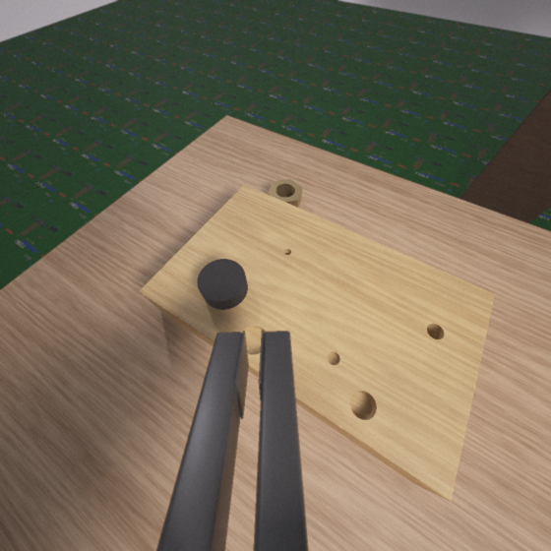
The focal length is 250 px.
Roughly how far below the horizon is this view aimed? 60 deg.
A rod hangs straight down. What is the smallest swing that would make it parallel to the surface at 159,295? 90 deg.
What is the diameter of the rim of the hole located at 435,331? 1 centimetre.
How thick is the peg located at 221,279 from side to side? 3 centimetres.
